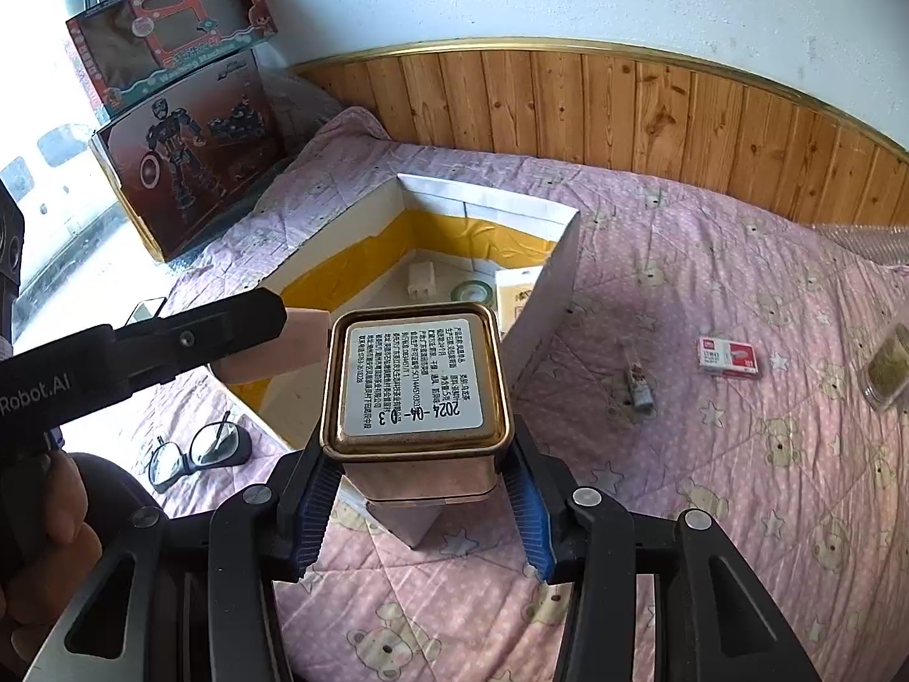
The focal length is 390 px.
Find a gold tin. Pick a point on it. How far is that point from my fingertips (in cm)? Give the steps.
Where the fingertips would meet: at (425, 426), depth ≈ 12.9 cm
Gold tin: at (423, 432), depth ≈ 9.0 cm
Forward = object depth - fingertip depth = 9.0 - 12.9 = -3.9 cm
Right of the fingertips ≈ -0.1 cm
Down from the fingertips ≈ -1.0 cm
Total distance = √(forward² + right² + down²) = √((-3.9)² + (-0.1)² + (-1.0)²) = 4.0 cm
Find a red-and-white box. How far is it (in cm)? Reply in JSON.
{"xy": [720, 357], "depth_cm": 30.5}
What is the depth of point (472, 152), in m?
0.724
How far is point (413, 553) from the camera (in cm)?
26.6
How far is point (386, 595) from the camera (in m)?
0.244
